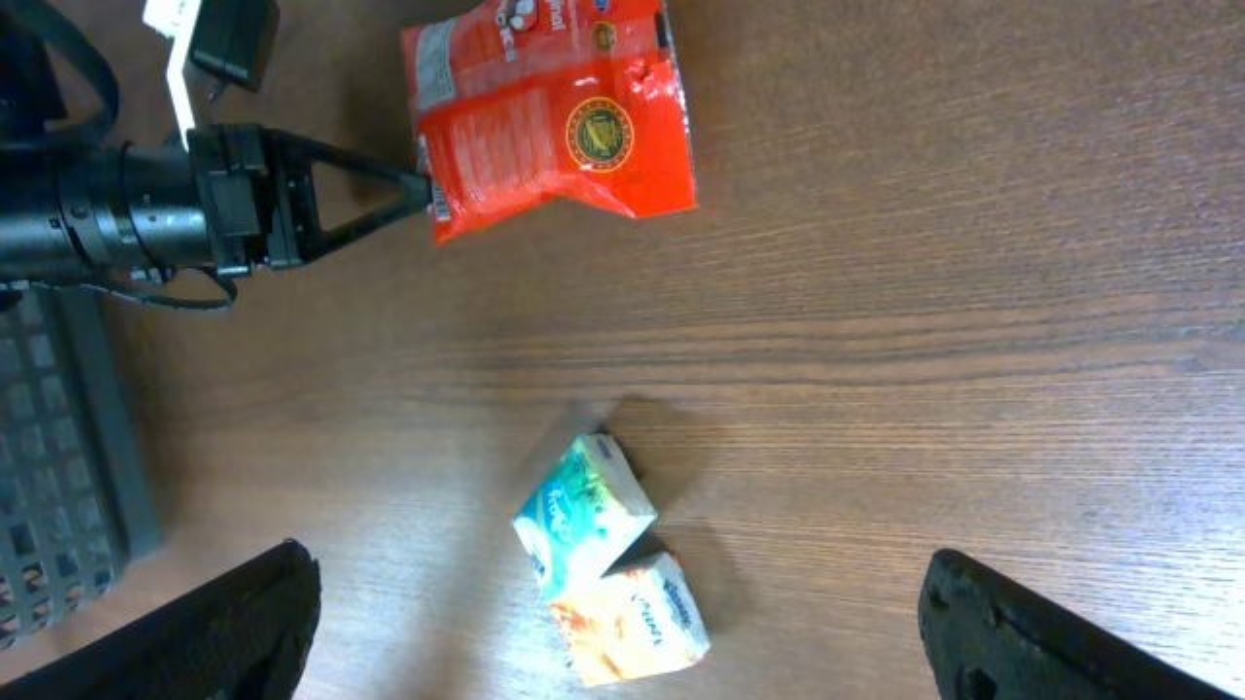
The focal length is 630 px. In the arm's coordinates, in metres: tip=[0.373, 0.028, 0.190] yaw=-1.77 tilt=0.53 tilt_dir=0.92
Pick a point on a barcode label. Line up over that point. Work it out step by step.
Barcode label: pixel (434, 74)
Going straight down, the gripper lands at: (837, 346)
Gap right in the image ≈ -0.185 m
Gap up in the image ≈ 0.119 m
Image right, in the arm's axes = (cos(yaw), sin(yaw)) = (cos(-1.77), sin(-1.77)) = (-0.198, -0.980)
Image up, in the arm's axes = (-sin(yaw), cos(yaw)) = (0.980, -0.198)
Move = gap right × image right + gap up × image up = -0.185 × (-0.198, -0.980) + 0.119 × (0.980, -0.198) = (0.153, 0.158) m
New position = tip + move = (0.373, 0.028) + (0.153, 0.158) = (0.526, 0.186) m
Distance to move = √(0.153² + 0.158²) = 0.220 m
Lined up already (within 0.02 m)? 0.220 ≥ 0.02, so no
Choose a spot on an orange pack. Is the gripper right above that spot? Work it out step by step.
Orange pack: pixel (541, 76)
Going straight down, the gripper lands at: (837, 346)
Gap right in the image ≈ -0.124 m
Gap up in the image ≈ 0.112 m
Image right, in the arm's axes = (cos(yaw), sin(yaw)) = (cos(-1.77), sin(-1.77)) = (-0.198, -0.980)
Image up, in the arm's axes = (-sin(yaw), cos(yaw)) = (0.980, -0.198)
Move = gap right × image right + gap up × image up = -0.124 × (-0.198, -0.980) + 0.112 × (0.980, -0.198) = (0.134, 0.099) m
New position = tip + move = (0.373, 0.028) + (0.134, 0.099) = (0.507, 0.127) m
Distance to move = √(0.134² + 0.099²) = 0.167 m
Lined up (within 0.02 m)? 0.167 ≥ 0.02, so no
